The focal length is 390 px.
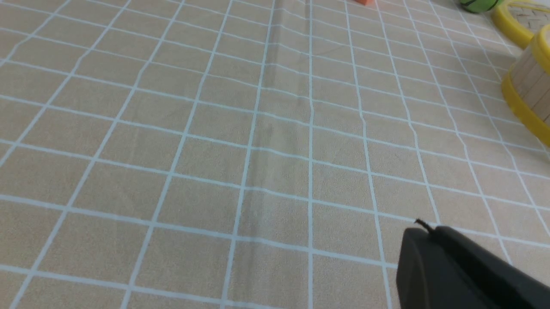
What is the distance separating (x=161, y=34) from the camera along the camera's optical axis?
36.5 centimetres

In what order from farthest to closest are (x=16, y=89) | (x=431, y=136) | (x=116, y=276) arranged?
(x=431, y=136) → (x=16, y=89) → (x=116, y=276)

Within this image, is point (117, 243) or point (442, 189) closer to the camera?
point (117, 243)

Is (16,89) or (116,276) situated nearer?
(116,276)

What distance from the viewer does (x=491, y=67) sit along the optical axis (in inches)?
19.76

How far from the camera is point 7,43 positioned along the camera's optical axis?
11.80 inches

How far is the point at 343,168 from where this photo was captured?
299mm

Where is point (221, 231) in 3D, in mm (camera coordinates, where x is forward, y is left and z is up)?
(231, 33, -43)

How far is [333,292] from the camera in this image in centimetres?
22.2

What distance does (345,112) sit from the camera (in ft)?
1.161

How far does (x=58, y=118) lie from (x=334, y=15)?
360 millimetres

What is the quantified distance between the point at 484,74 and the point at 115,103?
0.427 m

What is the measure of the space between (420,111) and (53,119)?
1.048 feet

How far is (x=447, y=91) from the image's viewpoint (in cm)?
43.2

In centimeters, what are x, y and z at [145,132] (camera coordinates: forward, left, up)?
(27.2, 9.3, 1.9)

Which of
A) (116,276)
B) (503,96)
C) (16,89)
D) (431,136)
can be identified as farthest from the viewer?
(503,96)

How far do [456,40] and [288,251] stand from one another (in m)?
0.439

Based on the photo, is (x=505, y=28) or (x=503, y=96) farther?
(x=505, y=28)

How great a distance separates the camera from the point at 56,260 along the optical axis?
0.195m

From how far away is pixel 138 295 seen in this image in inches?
7.60

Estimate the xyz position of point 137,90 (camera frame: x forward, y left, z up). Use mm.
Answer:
(301, 109, 53)

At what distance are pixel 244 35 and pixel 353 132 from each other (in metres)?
0.161

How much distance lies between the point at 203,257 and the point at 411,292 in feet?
0.458
